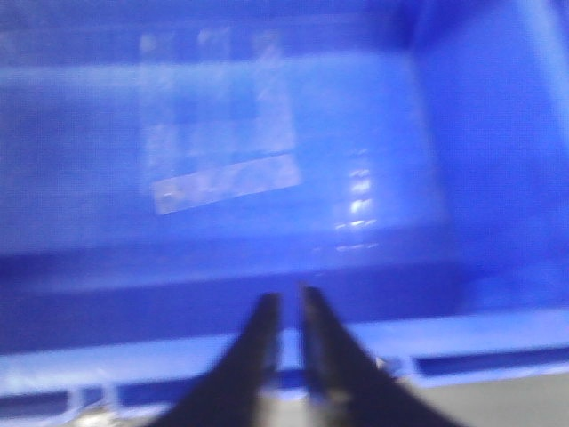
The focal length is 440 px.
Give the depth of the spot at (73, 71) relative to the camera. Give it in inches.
Its depth is about 16.2 inches.
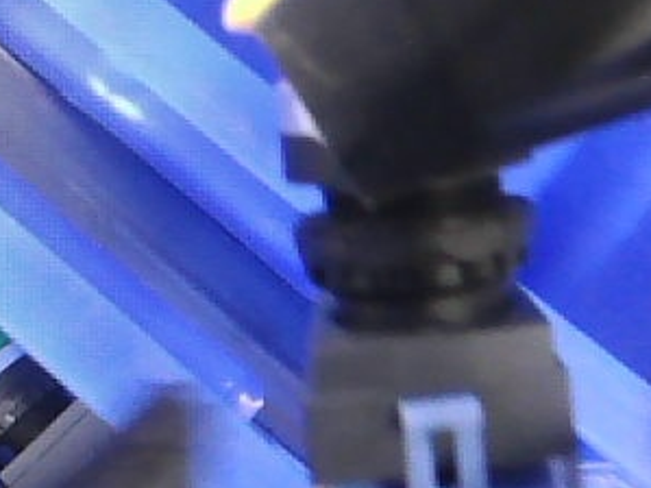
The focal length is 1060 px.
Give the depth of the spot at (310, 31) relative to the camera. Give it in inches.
Its depth is about 4.0 inches.
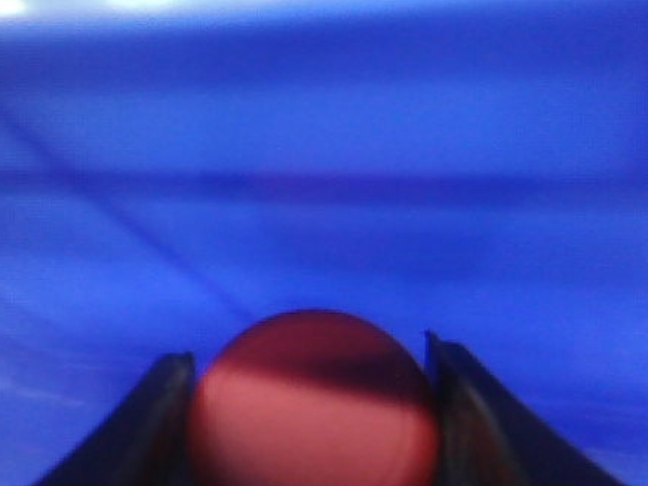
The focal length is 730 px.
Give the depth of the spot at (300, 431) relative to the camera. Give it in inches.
Its depth is about 3.8 inches.
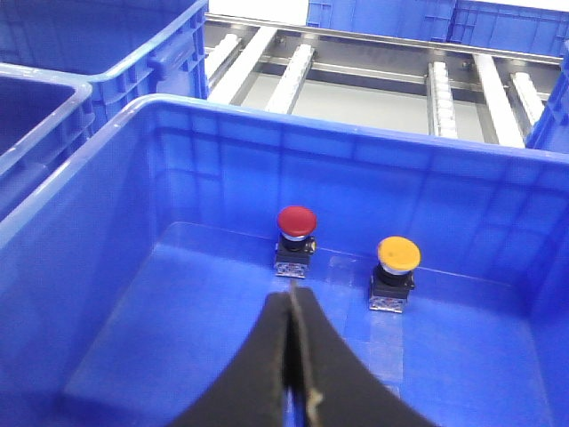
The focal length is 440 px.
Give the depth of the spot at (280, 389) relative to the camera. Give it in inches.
Its depth is about 2.8 inches.
